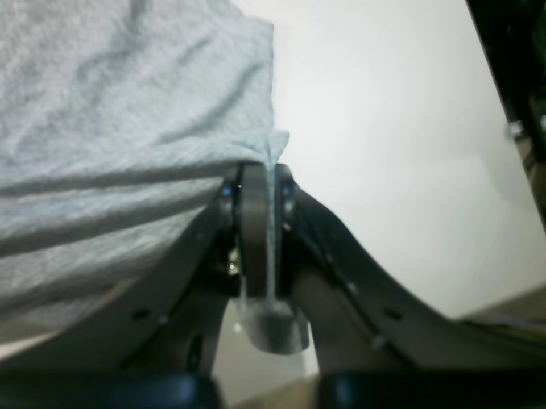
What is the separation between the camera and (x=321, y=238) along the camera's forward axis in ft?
0.258

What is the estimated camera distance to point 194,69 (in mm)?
208

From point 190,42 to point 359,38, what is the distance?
0.507 feet

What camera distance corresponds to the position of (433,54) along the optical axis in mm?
298

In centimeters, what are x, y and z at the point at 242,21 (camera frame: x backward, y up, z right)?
(-22.3, 13.1, -2.2)

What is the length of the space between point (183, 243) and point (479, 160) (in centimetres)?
30.9

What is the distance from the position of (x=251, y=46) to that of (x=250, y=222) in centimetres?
17.1

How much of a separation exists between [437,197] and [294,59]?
0.173 meters

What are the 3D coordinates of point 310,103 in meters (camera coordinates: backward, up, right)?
(-0.255, 0.083, 0.031)

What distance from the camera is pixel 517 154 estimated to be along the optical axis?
0.304m

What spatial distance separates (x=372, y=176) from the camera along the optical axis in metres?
0.260

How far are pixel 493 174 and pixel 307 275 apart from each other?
0.972 feet

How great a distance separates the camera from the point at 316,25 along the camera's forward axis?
26.9 centimetres

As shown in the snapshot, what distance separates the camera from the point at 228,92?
206 mm

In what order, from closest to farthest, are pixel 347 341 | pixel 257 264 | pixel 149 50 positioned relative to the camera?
pixel 347 341 → pixel 257 264 → pixel 149 50

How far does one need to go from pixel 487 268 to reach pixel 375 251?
0.373 feet

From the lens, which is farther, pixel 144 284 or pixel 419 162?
pixel 419 162

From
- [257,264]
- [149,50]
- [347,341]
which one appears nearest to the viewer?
[347,341]

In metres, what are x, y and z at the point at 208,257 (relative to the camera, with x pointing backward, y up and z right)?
(-0.077, -0.013, -0.016)

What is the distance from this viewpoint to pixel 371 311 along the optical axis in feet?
0.189

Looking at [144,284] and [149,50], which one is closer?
[144,284]

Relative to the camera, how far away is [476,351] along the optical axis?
0.162ft

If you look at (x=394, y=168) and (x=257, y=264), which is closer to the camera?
(x=257, y=264)
